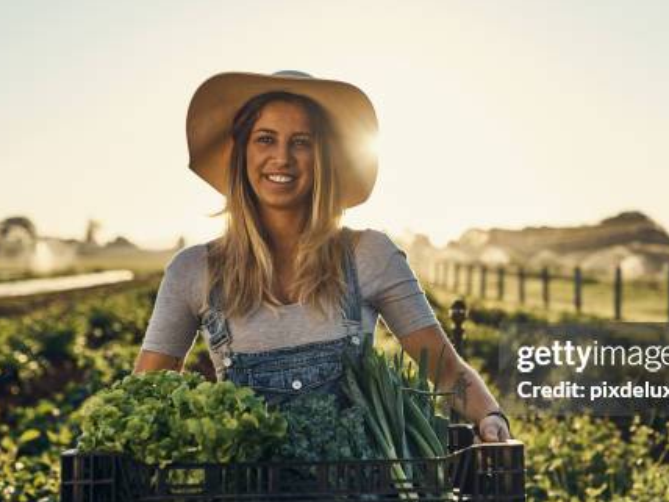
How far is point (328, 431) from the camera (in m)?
2.359
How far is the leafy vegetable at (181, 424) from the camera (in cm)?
215.2
